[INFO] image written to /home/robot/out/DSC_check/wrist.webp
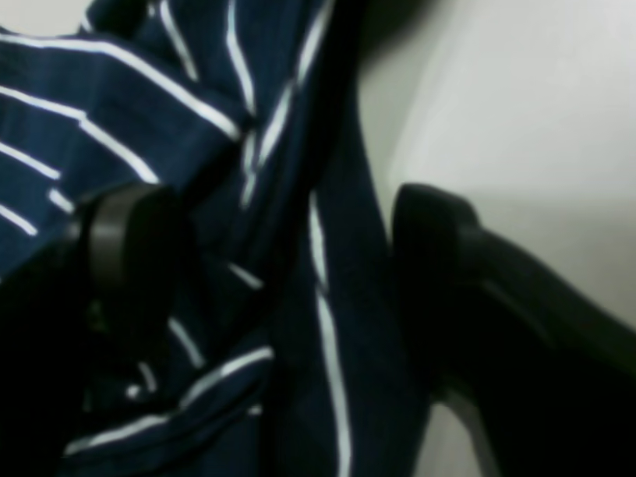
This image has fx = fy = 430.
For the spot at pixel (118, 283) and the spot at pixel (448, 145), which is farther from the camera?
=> The spot at pixel (448, 145).
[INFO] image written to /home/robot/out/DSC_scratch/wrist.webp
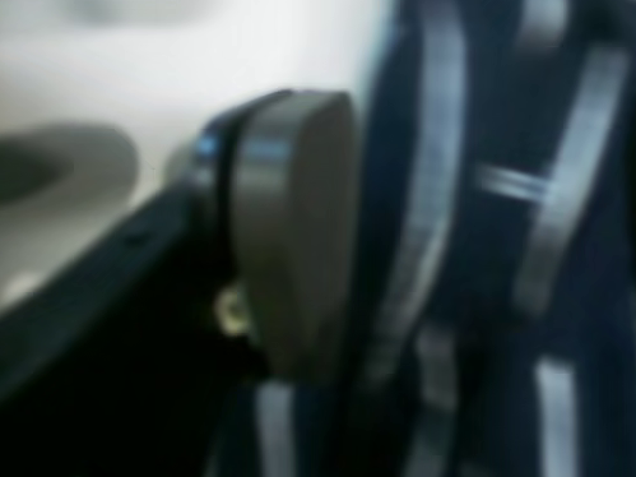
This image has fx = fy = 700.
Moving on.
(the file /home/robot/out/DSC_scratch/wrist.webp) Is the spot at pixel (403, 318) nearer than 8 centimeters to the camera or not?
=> Nope.
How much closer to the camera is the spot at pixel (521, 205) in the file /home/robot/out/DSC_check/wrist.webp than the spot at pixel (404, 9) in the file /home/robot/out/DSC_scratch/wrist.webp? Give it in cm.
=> 8.7 centimeters.
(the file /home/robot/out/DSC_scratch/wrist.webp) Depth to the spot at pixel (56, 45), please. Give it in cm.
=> 22.0 centimeters.
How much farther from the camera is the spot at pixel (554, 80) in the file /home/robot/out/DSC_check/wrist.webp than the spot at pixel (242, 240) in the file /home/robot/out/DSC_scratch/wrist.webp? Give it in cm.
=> 2.3 centimeters.
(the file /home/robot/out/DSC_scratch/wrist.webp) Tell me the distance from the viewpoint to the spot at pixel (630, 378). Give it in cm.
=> 19.0 centimeters.
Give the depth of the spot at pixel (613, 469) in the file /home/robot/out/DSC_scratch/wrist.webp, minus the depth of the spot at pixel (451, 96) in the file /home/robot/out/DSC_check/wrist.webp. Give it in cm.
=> 6.7 centimeters.
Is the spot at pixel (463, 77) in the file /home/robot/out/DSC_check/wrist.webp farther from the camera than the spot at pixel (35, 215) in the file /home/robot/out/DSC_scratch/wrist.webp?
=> Nope.
